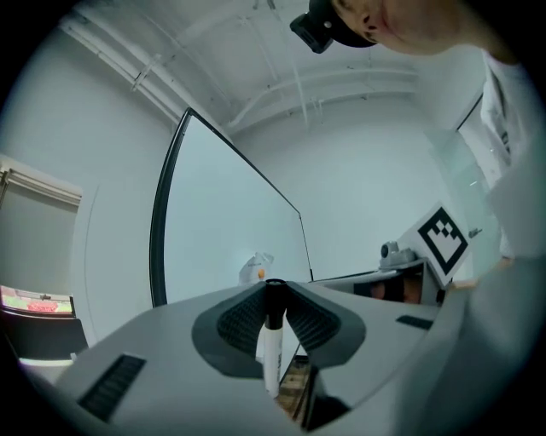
The distance from the camera to pixel (222, 229) is 0.3m.
The distance from the camera to pixel (349, 114) is 1.5m.
The distance from the camera to pixel (216, 188) is 0.3m.
The distance from the camera to pixel (358, 149) is 1.3m.
The distance from the camera to pixel (207, 185) is 0.3m.
The distance from the camera to pixel (316, 189) is 1.4m.
